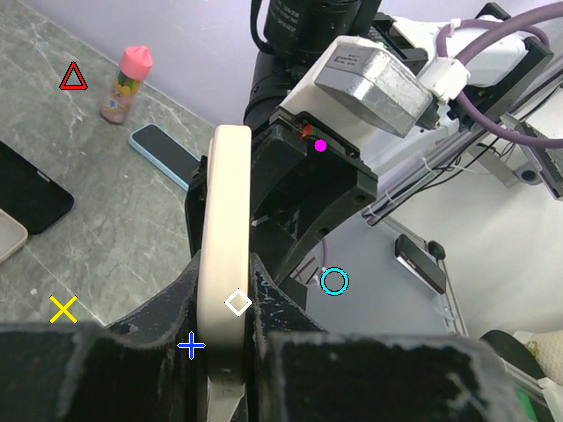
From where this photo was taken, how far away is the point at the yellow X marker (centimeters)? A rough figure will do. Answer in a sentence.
The distance between the camera and the point at the yellow X marker comes out to 38 centimetres.
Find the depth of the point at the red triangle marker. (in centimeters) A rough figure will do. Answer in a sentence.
From the viewpoint of this photo, the point at the red triangle marker is 61 centimetres away.
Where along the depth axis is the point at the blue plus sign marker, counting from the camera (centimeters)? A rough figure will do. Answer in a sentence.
The distance between the lens and the point at the blue plus sign marker is 8 centimetres.
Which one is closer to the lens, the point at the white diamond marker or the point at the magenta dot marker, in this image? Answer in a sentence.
Comparing how far the point at the white diamond marker and the point at the magenta dot marker are from the camera, the nearer is the point at the white diamond marker.
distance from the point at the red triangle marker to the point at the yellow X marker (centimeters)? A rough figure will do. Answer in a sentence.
A straight line from the point at the red triangle marker to the point at the yellow X marker would be 42 centimetres long.
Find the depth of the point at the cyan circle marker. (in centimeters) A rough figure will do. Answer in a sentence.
Measured from the camera, the point at the cyan circle marker is 70 centimetres away.
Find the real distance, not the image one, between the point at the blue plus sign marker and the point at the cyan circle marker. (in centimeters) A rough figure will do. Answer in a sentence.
The point at the cyan circle marker lies at a distance from the point at the blue plus sign marker of about 64 centimetres.
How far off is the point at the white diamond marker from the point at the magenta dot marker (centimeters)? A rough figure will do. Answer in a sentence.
A straight line from the point at the magenta dot marker to the point at the white diamond marker would be 14 centimetres long.
